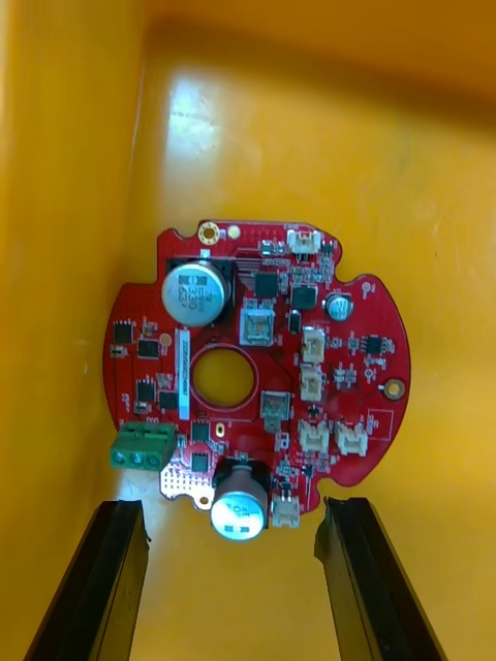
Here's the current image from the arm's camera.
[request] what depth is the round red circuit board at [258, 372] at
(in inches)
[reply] about 4.7 in
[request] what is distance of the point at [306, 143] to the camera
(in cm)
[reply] about 11.6 cm
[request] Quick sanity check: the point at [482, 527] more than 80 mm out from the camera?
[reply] yes
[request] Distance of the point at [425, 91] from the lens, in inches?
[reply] about 4.5 in
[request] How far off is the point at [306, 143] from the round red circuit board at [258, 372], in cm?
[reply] about 6.8 cm
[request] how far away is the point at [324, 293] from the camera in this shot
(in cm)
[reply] about 11.3 cm
